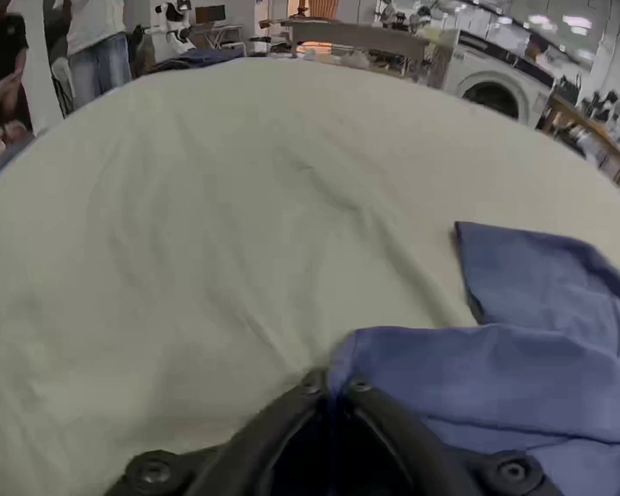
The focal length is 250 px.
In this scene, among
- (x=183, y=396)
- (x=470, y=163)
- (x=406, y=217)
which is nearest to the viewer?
(x=183, y=396)

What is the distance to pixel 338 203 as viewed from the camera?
0.185m

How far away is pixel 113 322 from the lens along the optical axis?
11.5cm

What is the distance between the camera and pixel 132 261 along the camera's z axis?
0.141 metres

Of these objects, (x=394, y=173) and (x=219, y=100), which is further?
(x=219, y=100)

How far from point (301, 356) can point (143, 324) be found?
91 mm

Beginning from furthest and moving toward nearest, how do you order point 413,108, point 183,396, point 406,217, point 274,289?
point 413,108, point 406,217, point 274,289, point 183,396

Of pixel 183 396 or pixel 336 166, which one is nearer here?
pixel 183 396

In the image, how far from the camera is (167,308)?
4.92 inches

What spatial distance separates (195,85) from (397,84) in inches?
19.35

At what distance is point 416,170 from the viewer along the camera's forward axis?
23.1 centimetres

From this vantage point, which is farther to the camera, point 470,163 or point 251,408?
point 470,163

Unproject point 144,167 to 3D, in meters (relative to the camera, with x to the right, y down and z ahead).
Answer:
(-0.166, -0.081, 0.209)

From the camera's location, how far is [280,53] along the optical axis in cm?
275.3

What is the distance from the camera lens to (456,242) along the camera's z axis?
0.588 ft

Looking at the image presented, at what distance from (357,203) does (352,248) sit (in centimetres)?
4.5

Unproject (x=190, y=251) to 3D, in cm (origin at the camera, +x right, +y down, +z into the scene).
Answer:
(-7.6, 0.1, 15.0)

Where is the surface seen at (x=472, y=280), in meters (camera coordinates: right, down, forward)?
(0.123, 0.024, 0.162)

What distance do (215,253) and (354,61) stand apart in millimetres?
1856

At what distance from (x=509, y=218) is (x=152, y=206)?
1.083 ft

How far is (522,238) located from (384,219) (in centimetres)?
15.3

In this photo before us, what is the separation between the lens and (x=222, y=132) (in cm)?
25.5

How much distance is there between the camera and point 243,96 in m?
0.349
